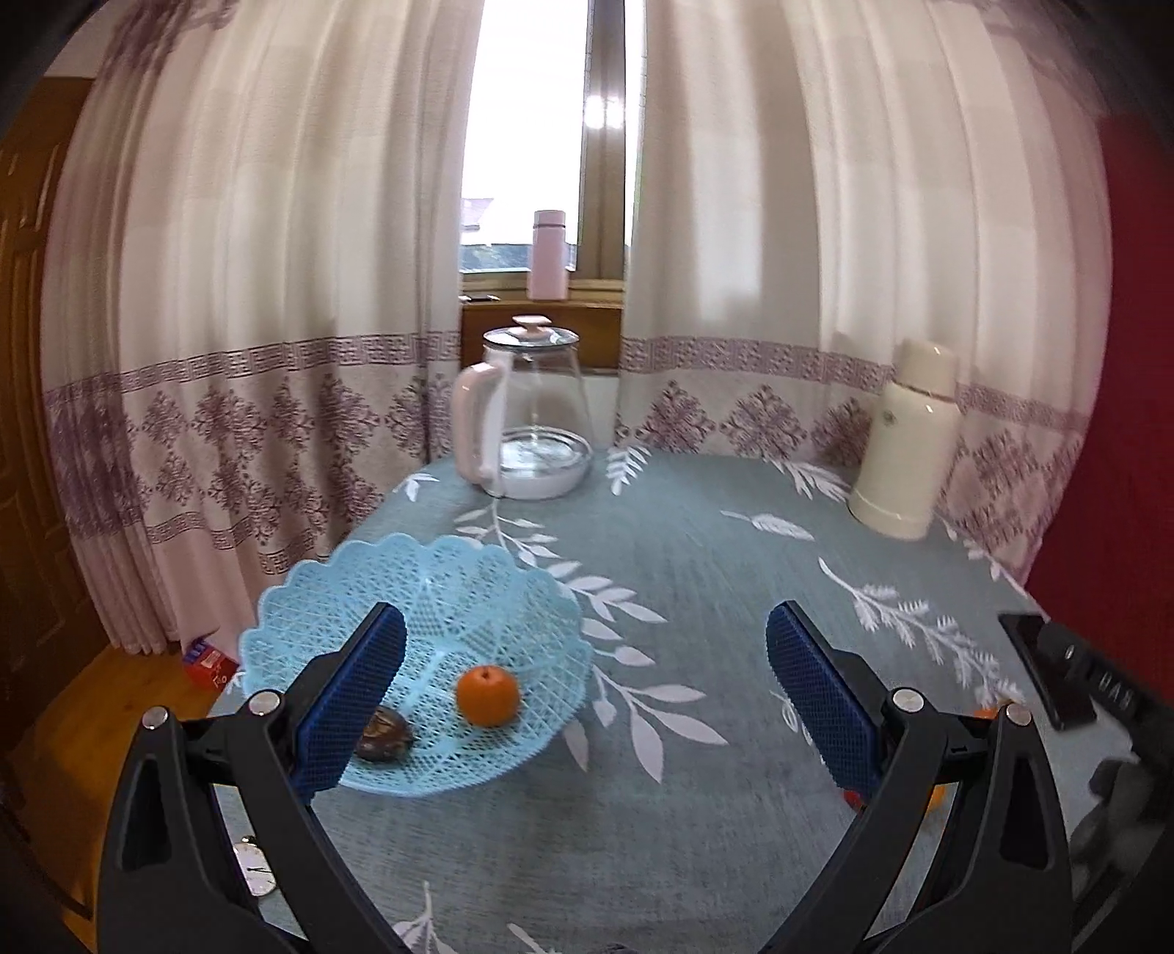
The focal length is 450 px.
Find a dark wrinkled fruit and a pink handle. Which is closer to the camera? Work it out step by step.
Dark wrinkled fruit: at (385, 740), depth ≈ 19.7 cm
Pink handle: at (475, 382), depth ≈ 45.3 cm
Comparison: 19.7 < 45.3
Closer: dark wrinkled fruit
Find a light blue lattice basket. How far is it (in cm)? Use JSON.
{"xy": [470, 610], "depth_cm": 32.5}
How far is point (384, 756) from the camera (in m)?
0.193
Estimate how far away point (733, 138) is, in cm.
54.1
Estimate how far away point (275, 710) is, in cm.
6.1
